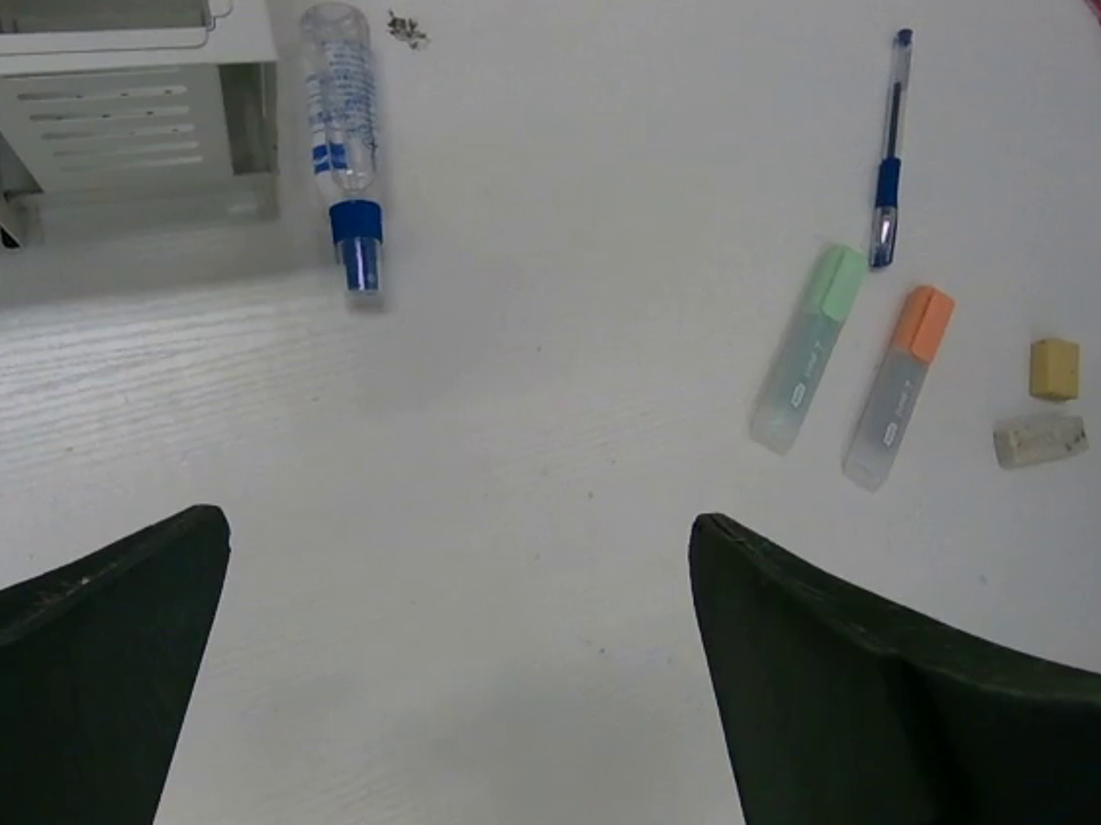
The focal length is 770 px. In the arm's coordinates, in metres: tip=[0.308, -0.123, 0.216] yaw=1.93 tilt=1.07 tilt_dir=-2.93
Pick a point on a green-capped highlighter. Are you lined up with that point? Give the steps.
Green-capped highlighter: pixel (806, 345)
Where the gripper would land if lowered vertically: (353, 547)
Error right in the image: about 0.230 m
Error up in the image: about 0.107 m
Image right, in the arm's axes = (cos(yaw), sin(yaw)) = (cos(1.93), sin(1.93)) = (-0.352, 0.936)
Image up, in the arm's axes = (-sin(yaw), cos(yaw)) = (-0.936, -0.352)
Move = error right * image right + error up * image up = 0.230 * (-0.352, 0.936) + 0.107 * (-0.936, -0.352) = (-0.181, 0.178) m
New position = tip + move = (0.308, -0.123) + (-0.181, 0.178) = (0.127, 0.055) m
Length of the move = sqrt((-0.181)^2 + 0.178^2) = 0.254 m
Lined up (within 0.02 m)? 0.254 >= 0.02, so no
